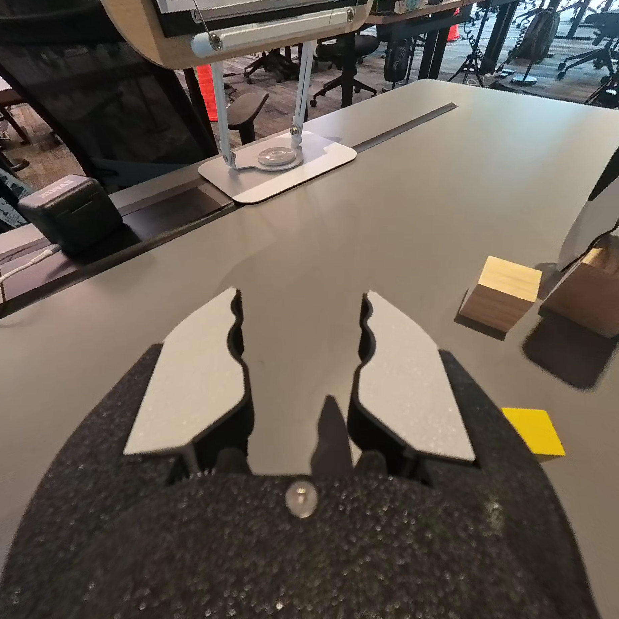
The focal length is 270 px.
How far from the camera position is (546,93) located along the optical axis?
274.6cm

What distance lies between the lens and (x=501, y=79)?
3.056m

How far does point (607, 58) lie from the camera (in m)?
2.849

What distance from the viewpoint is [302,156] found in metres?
0.438

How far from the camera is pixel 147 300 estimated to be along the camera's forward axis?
0.266m

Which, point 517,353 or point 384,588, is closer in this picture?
point 384,588

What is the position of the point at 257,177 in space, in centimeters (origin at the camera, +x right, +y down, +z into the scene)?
(-7.9, -19.9, 41.0)

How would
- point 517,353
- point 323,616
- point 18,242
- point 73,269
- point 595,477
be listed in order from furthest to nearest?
point 18,242 → point 73,269 → point 517,353 → point 595,477 → point 323,616

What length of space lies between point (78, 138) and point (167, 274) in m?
0.812

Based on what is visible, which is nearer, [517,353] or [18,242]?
[517,353]

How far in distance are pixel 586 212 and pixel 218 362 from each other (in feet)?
0.941

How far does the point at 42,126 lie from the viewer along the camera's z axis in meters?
2.906

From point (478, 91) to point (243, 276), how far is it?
0.728 meters

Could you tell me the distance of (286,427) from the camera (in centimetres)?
18.7

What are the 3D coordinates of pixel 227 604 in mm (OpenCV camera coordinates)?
(-12, 42, 37)

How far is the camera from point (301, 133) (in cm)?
51.0

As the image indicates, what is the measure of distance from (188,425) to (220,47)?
0.352m

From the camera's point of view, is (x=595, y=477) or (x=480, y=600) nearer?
(x=480, y=600)

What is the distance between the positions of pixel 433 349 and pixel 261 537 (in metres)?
0.072

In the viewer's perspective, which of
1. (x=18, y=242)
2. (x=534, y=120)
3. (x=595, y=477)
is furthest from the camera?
(x=534, y=120)

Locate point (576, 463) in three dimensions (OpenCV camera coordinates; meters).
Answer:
(0.163, 0.094, 0.167)

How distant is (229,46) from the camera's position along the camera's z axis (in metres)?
0.268

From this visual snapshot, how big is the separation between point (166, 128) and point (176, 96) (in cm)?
10.1
